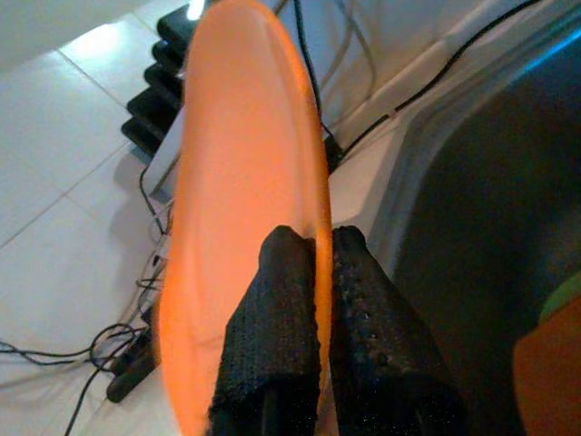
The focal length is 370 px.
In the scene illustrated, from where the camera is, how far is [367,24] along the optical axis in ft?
1.351

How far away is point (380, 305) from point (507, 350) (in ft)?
0.902

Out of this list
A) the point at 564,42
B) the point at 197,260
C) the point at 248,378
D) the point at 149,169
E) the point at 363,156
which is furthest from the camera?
the point at 149,169

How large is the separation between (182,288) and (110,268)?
2.032 feet

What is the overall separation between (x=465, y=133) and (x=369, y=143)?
0.167m

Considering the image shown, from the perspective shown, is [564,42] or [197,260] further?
[564,42]

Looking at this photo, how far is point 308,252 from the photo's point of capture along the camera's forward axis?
0.080 metres

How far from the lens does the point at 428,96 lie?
41.4 cm

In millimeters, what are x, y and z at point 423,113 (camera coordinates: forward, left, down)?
(390, -150, -112)

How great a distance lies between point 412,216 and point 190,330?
0.191m

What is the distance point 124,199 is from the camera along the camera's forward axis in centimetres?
83.8

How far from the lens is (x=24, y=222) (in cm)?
73.3

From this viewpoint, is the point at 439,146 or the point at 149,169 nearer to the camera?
the point at 439,146

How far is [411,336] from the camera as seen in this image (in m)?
0.061

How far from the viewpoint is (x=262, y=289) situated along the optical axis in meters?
0.068

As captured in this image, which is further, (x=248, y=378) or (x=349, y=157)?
(x=349, y=157)

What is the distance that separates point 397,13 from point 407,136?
14.0cm

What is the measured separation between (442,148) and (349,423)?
31.1cm

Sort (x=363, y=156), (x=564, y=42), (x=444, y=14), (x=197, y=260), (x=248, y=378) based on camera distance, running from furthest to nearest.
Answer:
(x=363, y=156), (x=444, y=14), (x=564, y=42), (x=197, y=260), (x=248, y=378)

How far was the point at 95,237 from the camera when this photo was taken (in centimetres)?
78.2

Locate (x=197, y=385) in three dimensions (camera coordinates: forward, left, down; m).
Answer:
(0.191, 0.047, 0.090)

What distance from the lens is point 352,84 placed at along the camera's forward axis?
47.5 centimetres

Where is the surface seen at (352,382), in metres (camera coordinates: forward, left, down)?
(0.060, -0.011, 0.028)
